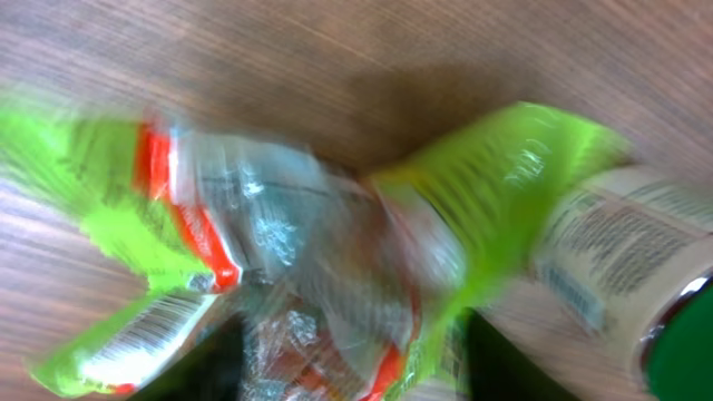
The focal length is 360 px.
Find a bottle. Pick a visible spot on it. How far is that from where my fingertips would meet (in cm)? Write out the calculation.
Where the fingertips would meet: pixel (353, 329), depth: about 9.5 cm
Bottle: pixel (625, 256), depth: about 11.3 cm
Forward = object depth - fingertip depth = 11.3 - 9.5 = 1.8 cm
Right of the fingertips: about 8.6 cm
Down from the fingertips: about -1.6 cm
Distance = sqrt(forward^2 + right^2 + down^2) = sqrt(1.8^2 + 8.6^2 + (-1.6)^2) = 8.9 cm
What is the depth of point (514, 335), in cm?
18.8
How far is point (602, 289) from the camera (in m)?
0.12
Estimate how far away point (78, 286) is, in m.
0.14
